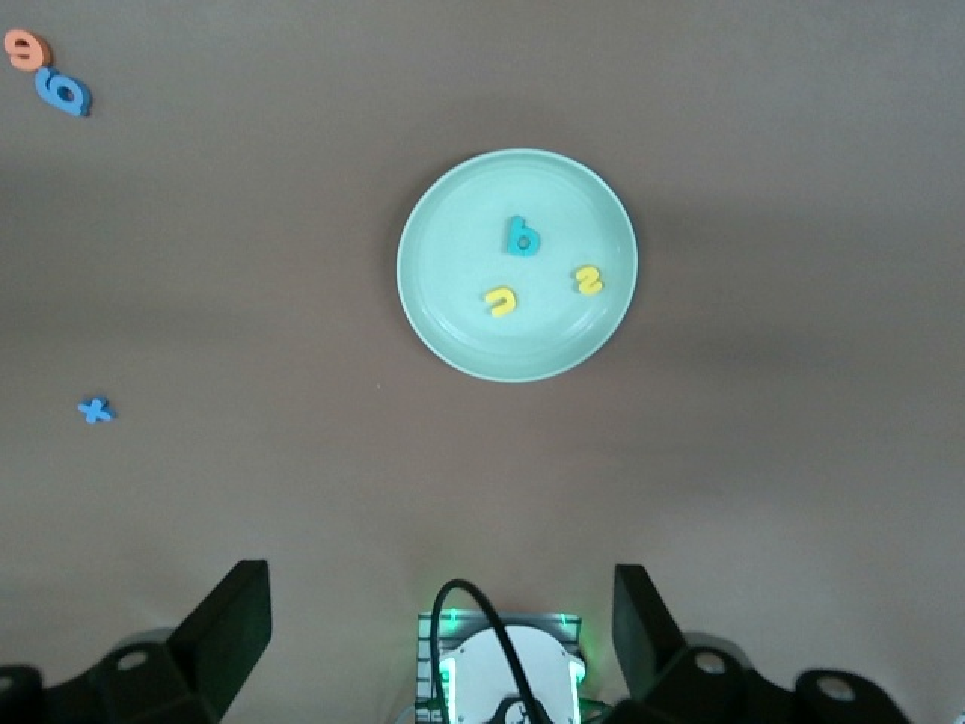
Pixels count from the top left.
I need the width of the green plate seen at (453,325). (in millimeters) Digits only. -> 198
